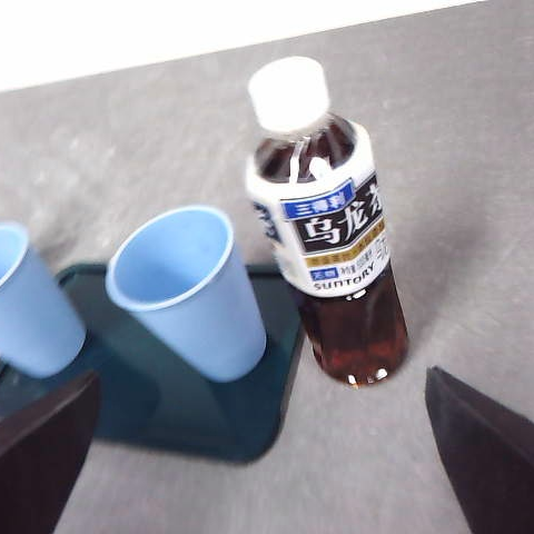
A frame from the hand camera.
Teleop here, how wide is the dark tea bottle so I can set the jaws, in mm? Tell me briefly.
It measures about 58 millimeters.
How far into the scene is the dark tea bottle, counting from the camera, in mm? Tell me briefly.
Approximately 228 millimeters.
